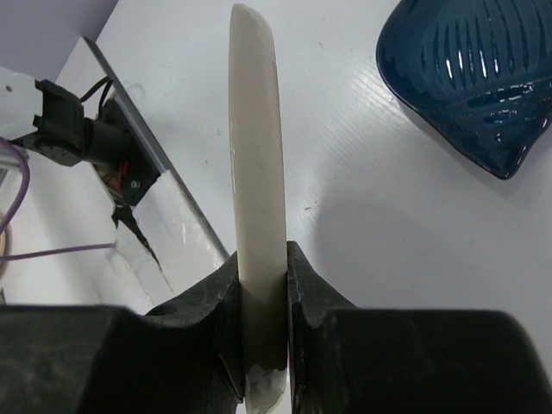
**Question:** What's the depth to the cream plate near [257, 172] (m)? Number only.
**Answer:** 0.100

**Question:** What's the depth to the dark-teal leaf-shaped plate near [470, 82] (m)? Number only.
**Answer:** 0.256

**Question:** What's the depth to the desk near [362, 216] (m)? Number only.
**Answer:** 0.316

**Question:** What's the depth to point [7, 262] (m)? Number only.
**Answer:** 0.732

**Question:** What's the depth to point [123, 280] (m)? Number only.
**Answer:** 0.508

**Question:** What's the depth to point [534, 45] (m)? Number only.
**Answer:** 0.236

